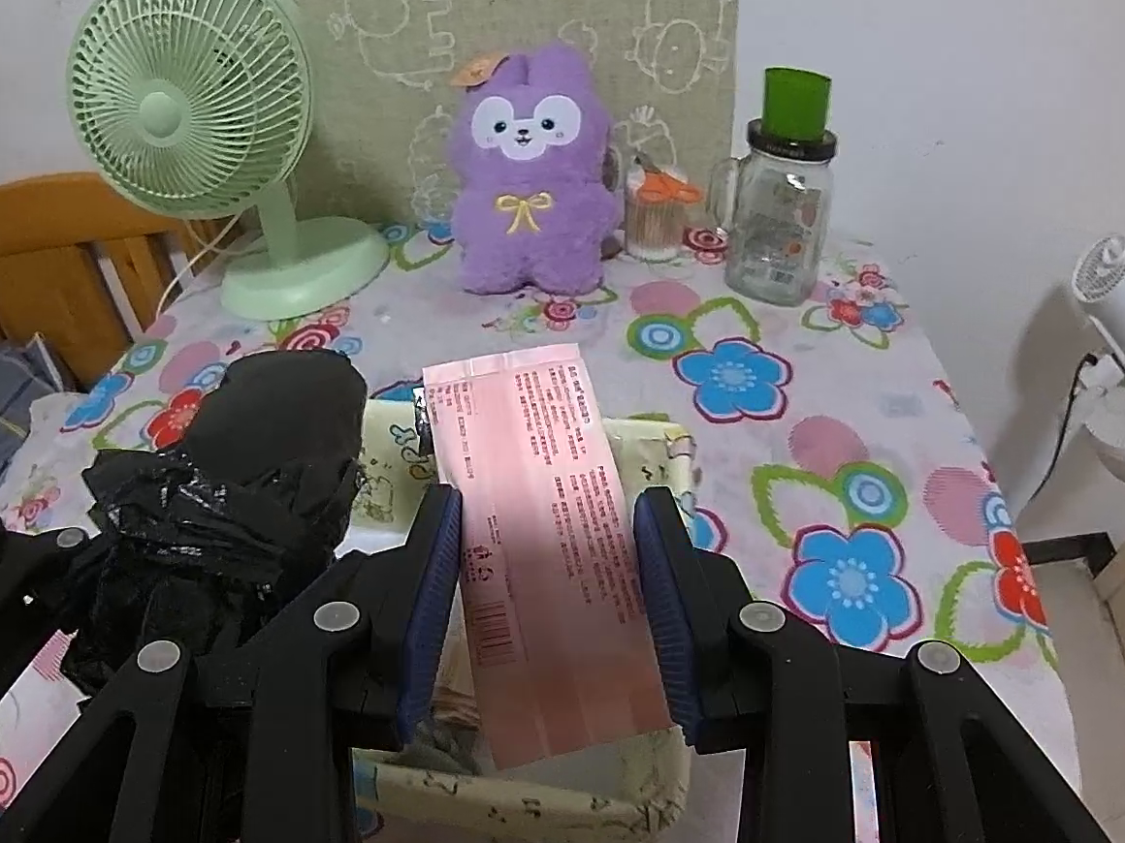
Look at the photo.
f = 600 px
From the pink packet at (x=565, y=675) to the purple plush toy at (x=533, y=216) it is 0.395 m.
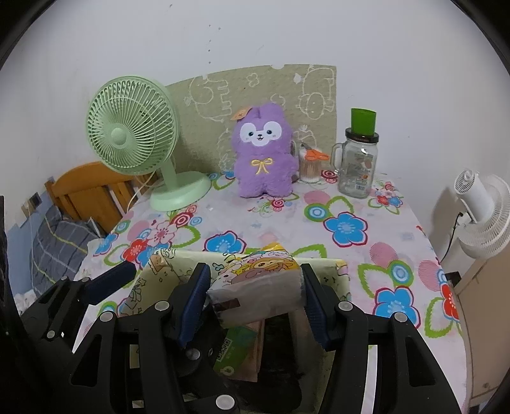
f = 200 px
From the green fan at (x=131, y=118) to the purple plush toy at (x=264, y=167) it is 0.275 m.
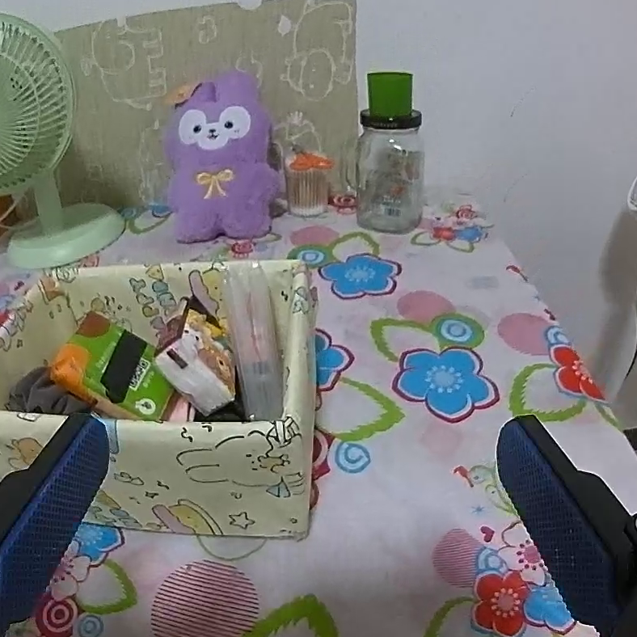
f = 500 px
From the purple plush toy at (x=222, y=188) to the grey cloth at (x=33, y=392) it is 0.360 m.
